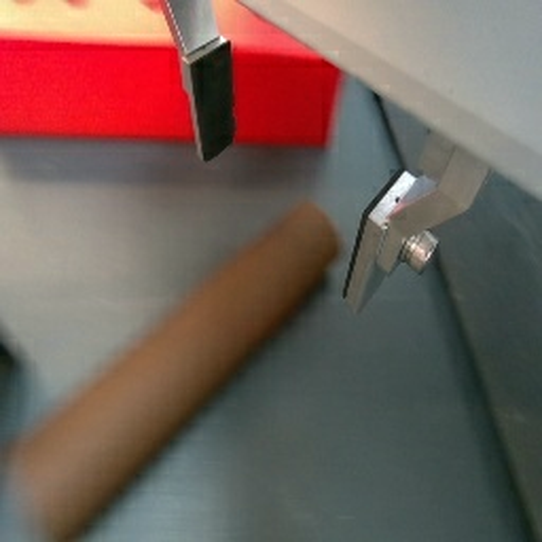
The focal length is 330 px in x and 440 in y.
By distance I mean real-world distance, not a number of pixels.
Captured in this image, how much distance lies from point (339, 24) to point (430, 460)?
137mm

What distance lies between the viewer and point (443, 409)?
15.3 centimetres

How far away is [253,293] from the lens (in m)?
0.147

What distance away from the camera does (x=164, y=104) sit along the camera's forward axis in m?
0.208

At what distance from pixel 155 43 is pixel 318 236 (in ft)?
0.405

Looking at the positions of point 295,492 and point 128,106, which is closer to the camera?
point 295,492

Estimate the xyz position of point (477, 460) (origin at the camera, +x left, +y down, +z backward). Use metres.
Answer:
(-0.094, 0.063, -0.144)

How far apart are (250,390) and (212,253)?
0.063 metres

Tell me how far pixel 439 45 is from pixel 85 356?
15.7 cm

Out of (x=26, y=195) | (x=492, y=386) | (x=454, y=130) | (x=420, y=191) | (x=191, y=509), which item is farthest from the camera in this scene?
(x=26, y=195)

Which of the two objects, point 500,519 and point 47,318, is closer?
point 500,519

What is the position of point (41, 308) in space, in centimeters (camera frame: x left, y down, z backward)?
(10.9, 1.4, -15.9)

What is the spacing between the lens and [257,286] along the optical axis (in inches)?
5.82

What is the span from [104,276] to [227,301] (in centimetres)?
7.3

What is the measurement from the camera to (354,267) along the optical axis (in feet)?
0.406

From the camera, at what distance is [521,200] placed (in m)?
0.164

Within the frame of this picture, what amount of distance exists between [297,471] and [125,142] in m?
0.185

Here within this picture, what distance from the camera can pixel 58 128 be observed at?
0.212 m

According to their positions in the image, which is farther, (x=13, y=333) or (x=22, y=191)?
(x=22, y=191)

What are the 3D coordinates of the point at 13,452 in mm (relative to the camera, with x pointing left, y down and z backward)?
(100, 54, -130)

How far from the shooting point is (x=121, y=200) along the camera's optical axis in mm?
196

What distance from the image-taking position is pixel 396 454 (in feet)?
0.467

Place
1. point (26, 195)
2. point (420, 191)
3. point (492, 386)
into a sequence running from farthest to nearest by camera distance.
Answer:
point (26, 195) > point (492, 386) > point (420, 191)
